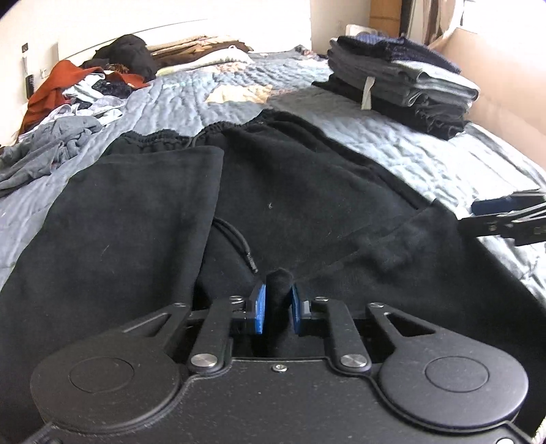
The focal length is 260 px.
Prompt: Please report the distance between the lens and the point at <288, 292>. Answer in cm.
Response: About 13.8 centimeters

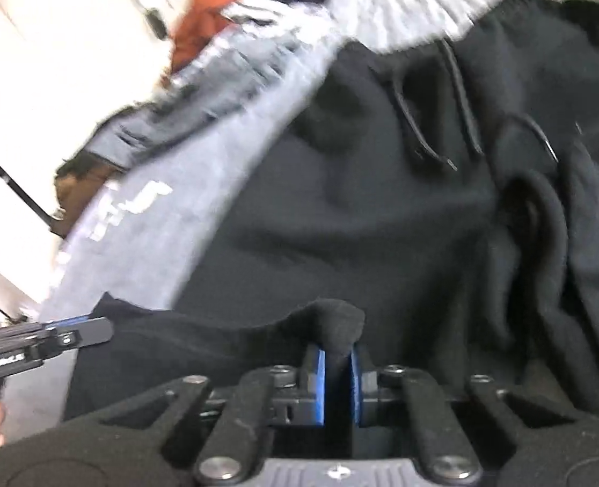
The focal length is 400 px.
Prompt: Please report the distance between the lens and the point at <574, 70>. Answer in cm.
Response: About 24.8 centimeters

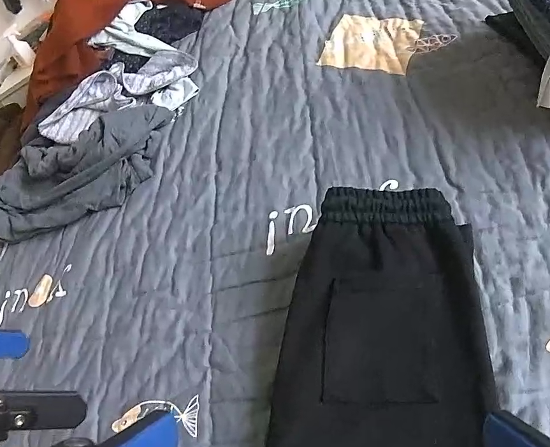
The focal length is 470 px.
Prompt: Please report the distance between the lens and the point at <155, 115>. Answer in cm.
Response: About 88.8 centimeters

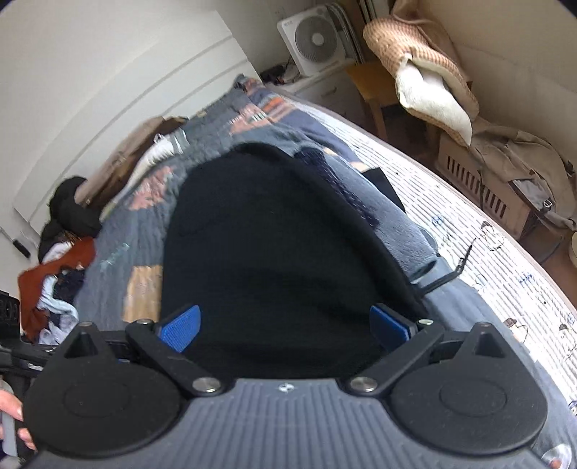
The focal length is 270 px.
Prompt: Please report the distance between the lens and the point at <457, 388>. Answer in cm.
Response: About 4.7 centimeters

